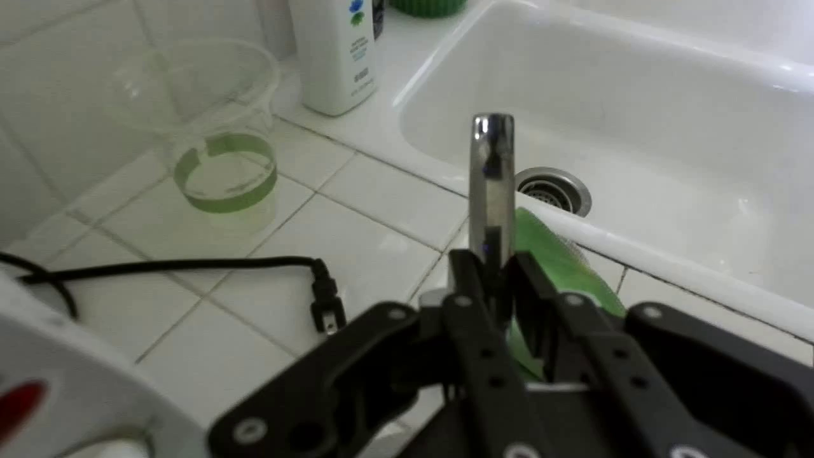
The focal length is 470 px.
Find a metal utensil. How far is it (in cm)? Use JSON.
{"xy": [491, 178], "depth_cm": 16.3}
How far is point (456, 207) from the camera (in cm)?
35.6
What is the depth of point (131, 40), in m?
0.335
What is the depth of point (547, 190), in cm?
67.0
